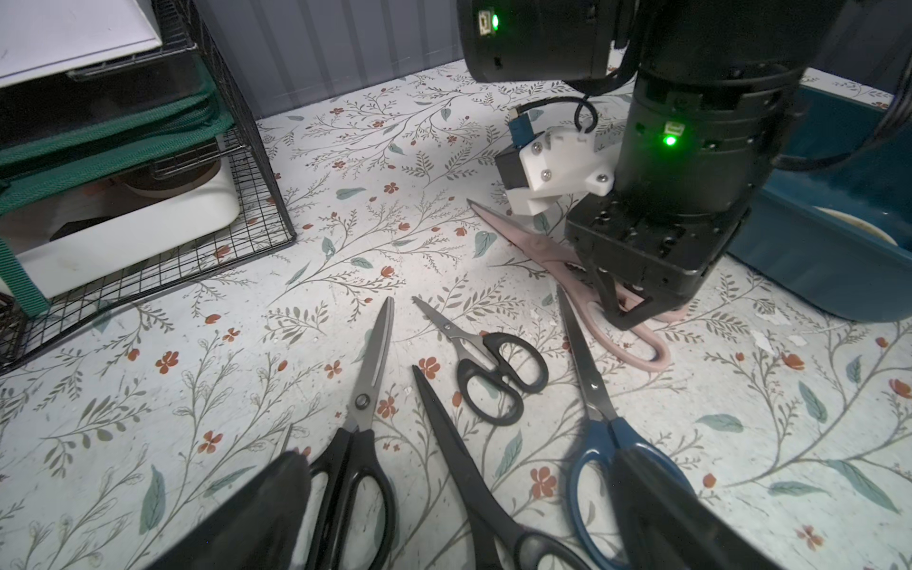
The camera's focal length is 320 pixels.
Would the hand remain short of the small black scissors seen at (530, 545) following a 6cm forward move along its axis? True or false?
False.
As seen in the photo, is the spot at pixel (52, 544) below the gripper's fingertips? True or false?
True.
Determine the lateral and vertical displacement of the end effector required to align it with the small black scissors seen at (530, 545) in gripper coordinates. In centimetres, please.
3.8cm to the right, then 9.5cm down.
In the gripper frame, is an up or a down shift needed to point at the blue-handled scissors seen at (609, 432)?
Down.
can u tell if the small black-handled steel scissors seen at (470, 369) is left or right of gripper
Right.
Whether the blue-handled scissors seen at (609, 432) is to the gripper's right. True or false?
True.
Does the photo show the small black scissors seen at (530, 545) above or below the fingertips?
Below.
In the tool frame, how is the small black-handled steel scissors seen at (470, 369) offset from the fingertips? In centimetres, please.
1.0cm to the right, then 6.0cm down, then 10.9cm forward.
